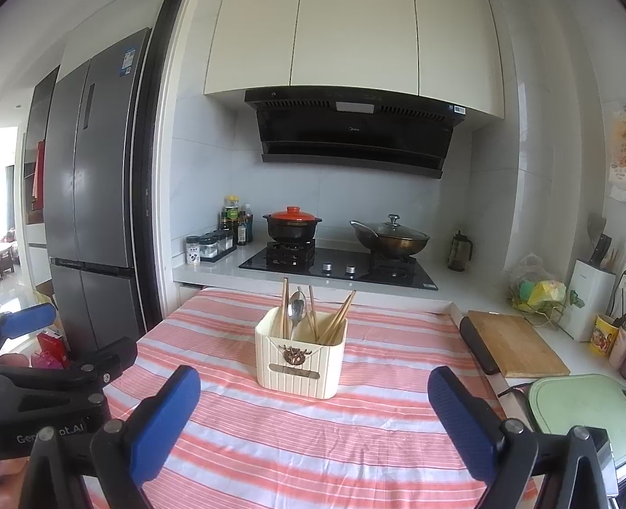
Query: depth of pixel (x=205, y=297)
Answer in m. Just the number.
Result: 0.875
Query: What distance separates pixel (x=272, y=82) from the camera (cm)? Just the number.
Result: 95.8
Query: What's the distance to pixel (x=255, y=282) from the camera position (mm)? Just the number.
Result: 931
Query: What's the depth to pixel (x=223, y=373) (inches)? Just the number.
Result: 20.5
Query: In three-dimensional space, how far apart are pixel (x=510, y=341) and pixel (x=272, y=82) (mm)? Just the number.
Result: 1199
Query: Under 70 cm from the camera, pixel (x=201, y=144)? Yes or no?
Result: no
